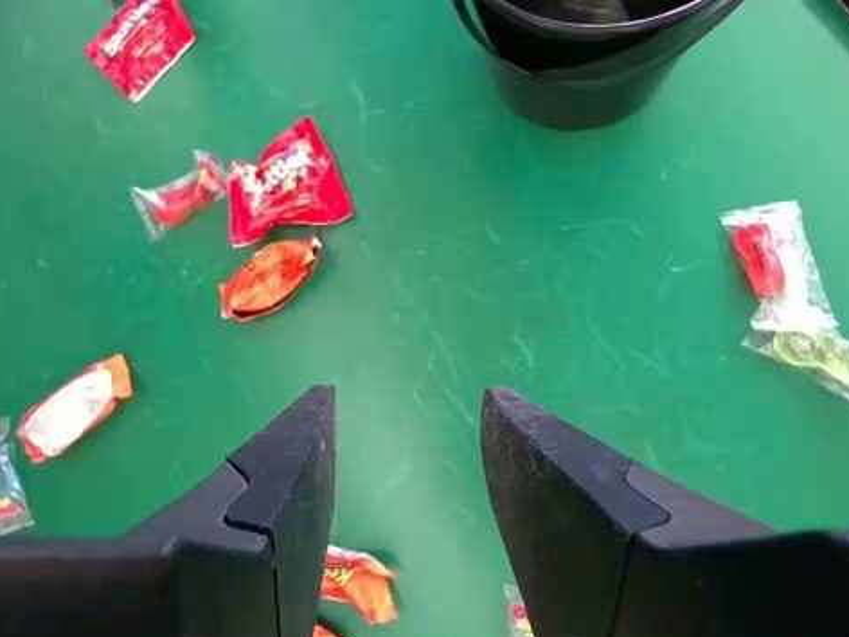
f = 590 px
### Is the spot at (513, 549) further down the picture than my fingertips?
yes

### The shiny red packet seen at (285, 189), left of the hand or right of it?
left

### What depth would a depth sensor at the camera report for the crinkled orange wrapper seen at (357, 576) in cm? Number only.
31.4

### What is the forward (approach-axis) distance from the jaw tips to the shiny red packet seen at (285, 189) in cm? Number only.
28.8

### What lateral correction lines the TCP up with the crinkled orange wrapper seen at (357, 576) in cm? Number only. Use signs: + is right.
-1.7

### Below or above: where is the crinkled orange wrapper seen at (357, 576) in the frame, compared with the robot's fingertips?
below

